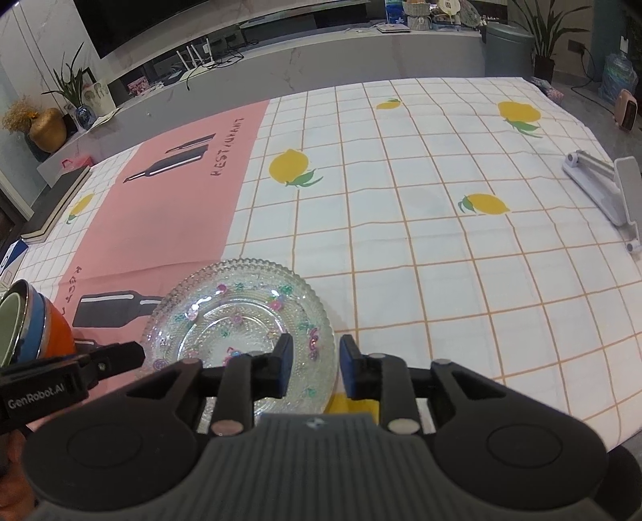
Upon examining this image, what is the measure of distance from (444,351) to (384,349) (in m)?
0.042

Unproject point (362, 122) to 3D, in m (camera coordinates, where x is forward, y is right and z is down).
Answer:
(0.377, 0.064, -0.203)

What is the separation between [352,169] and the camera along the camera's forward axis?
31.9 cm

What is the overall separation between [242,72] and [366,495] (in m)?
1.658

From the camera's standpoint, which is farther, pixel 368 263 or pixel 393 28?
pixel 393 28

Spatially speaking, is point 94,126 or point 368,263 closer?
point 368,263

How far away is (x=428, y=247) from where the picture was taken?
0.240 m

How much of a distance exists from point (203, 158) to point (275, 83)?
1216 mm

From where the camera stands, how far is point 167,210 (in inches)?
13.95

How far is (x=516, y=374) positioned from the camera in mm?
165

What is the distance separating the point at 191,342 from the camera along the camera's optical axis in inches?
7.78

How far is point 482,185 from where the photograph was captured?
26.9 centimetres

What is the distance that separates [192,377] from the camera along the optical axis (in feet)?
0.258

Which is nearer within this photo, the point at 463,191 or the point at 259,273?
the point at 259,273

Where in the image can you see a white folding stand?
(602, 188)

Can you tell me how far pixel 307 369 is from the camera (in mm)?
165

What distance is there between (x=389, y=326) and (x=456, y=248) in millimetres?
92

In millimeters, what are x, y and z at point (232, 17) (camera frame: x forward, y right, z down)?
(1185, -464, -1407)
